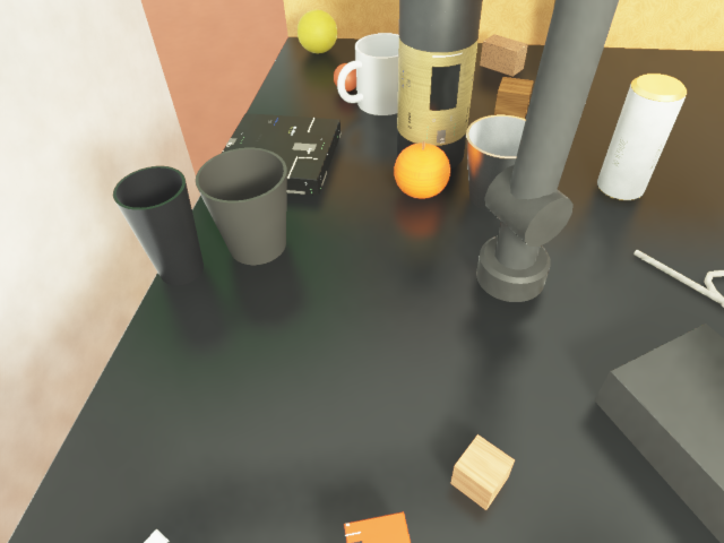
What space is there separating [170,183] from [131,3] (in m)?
0.608

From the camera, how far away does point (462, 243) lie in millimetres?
600

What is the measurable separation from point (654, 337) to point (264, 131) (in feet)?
1.698

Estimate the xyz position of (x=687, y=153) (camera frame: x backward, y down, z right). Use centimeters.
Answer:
(-70.1, -15.1, 41.7)

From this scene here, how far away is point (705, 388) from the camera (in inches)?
16.40

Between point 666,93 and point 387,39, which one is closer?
point 666,93

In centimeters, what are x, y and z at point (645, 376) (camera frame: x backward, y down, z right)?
(-42.6, 8.1, 22.1)

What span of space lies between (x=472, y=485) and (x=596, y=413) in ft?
0.444

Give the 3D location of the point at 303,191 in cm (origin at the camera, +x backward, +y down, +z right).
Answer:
(-66.5, -9.7, -7.1)

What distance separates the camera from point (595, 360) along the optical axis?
49.2 centimetres

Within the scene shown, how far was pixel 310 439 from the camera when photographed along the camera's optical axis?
1.472ft

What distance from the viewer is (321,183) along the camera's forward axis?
0.674 meters

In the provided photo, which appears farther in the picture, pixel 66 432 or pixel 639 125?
pixel 66 432

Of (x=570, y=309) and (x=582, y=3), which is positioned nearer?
(x=582, y=3)

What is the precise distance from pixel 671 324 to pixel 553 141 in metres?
0.228

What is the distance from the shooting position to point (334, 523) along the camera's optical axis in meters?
0.403

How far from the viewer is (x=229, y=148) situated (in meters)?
0.699

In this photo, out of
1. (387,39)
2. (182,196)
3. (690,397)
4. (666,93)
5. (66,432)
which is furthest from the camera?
(66,432)

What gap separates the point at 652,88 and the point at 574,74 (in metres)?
0.228

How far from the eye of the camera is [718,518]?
14.87 inches

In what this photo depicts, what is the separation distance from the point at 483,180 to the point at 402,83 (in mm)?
149

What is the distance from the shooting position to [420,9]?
1.814ft

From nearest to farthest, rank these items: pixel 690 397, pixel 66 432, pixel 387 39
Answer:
pixel 690 397
pixel 387 39
pixel 66 432
